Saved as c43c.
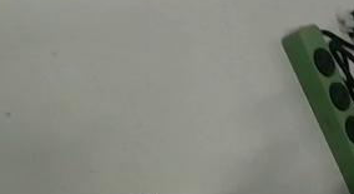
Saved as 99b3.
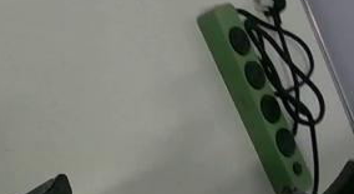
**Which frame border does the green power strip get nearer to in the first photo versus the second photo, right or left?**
right

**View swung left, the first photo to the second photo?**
no

